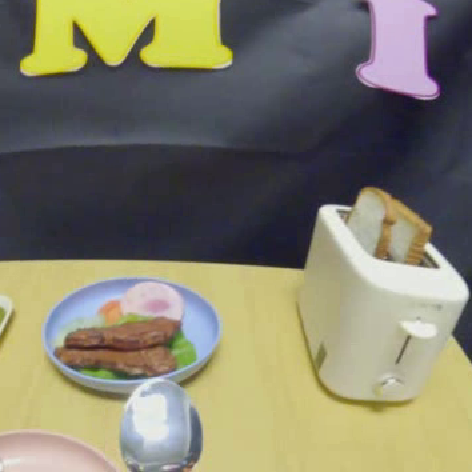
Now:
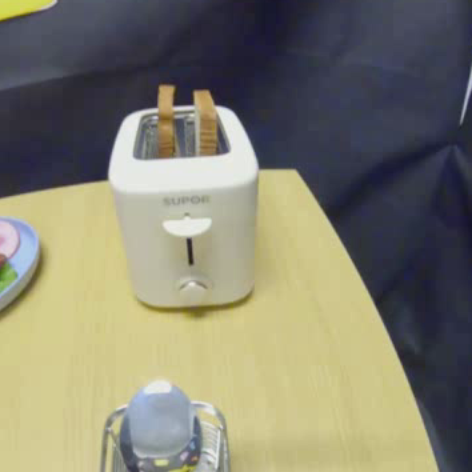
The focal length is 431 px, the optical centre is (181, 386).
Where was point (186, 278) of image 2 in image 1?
[387, 374]
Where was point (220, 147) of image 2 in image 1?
[426, 260]
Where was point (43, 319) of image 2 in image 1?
[225, 392]
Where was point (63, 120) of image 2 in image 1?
[209, 193]
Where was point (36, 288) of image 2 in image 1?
[216, 360]
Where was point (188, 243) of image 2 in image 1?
[406, 343]
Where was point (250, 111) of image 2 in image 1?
hidden
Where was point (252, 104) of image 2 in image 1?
hidden
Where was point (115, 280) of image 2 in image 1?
[294, 366]
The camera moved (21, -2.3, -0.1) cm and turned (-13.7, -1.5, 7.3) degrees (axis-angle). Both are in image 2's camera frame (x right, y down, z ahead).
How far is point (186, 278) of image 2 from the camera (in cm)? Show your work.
Same point in image 1: (387, 374)
Lens distortion: too large to triangulate
Depth by eye ≈ 38.6 cm
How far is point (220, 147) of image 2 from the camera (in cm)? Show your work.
Same point in image 1: (426, 260)
Lens distortion: too large to triangulate
Depth by eye ≈ 34.8 cm
